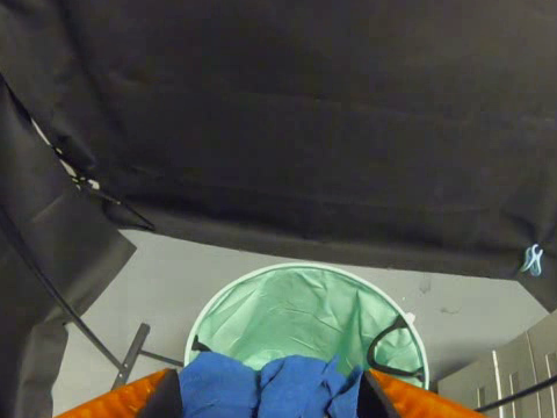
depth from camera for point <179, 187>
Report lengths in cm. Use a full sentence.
Along the camera's viewing axis, point <179, 187> is 87.5 cm out.
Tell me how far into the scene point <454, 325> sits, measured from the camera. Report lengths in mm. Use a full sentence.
The camera sees point <454, 325> at a depth of 929 mm.
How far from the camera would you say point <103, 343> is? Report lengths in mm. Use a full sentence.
In camera coordinates, point <103, 343> has a depth of 746 mm.
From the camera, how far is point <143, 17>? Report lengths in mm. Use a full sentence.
The estimated depth of point <143, 17> from the camera is 538 mm.
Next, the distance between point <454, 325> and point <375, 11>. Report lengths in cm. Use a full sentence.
Point <454, 325> and point <375, 11> sit about 91.9 cm from each other.
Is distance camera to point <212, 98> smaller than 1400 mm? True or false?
true
